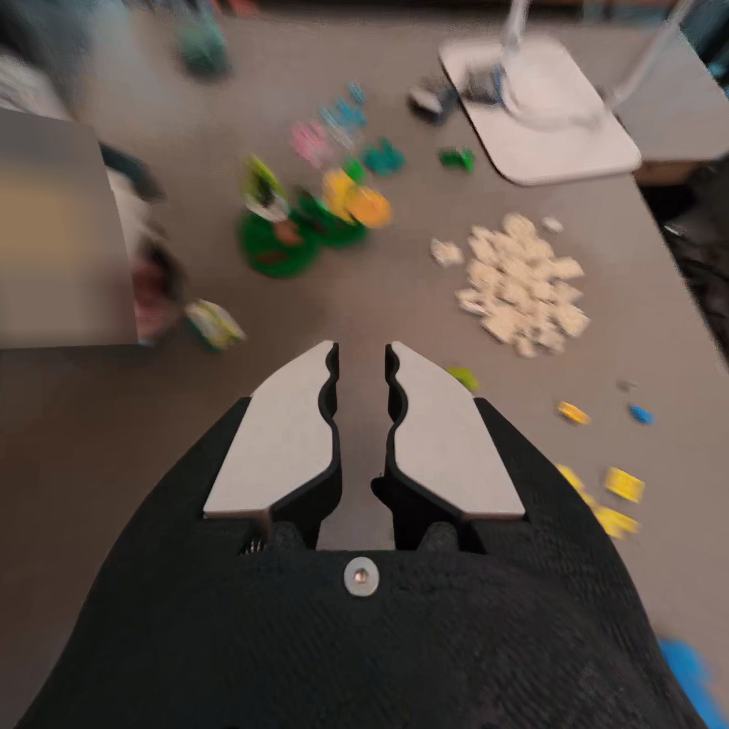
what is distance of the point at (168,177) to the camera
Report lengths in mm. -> 295
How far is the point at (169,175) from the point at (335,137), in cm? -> 17.0
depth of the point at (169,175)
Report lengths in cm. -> 29.6
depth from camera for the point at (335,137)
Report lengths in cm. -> 32.3
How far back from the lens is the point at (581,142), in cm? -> 33.4
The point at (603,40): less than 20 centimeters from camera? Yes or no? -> no
